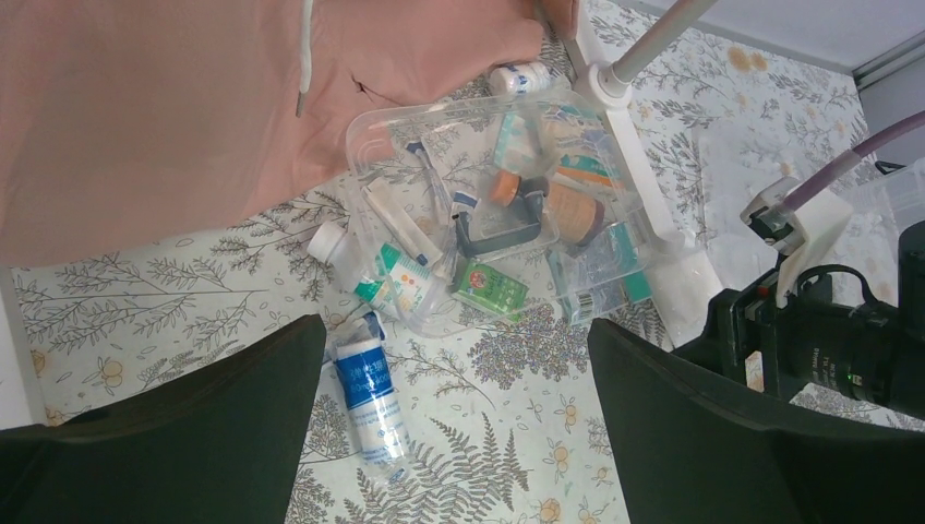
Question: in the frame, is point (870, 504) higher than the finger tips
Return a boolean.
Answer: False.

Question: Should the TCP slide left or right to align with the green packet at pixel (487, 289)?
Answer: My answer: right.

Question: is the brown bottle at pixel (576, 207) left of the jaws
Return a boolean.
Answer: false

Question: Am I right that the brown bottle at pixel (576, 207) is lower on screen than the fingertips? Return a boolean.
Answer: False.

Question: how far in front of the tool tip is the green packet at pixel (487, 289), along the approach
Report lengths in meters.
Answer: Estimated 0.150 meters.

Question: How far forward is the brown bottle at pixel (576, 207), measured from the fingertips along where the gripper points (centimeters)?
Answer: About 21.8 centimeters, forward only.

